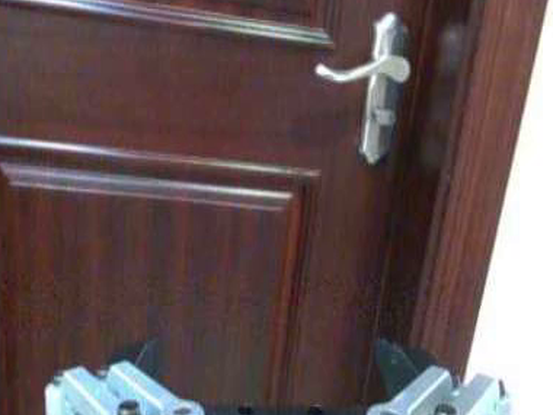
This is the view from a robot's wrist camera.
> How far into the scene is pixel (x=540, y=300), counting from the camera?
It's about 64.5 cm away.
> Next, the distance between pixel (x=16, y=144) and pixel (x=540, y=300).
Best guess: 69.0 cm.
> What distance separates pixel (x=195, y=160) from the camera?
Maybe 61.0 cm.
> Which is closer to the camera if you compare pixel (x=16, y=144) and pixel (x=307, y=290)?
Pixel (x=16, y=144) is nearer the lens.
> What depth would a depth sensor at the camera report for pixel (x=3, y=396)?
Depth: 64.4 cm.
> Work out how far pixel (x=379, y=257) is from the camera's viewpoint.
Roughly 68.9 cm.
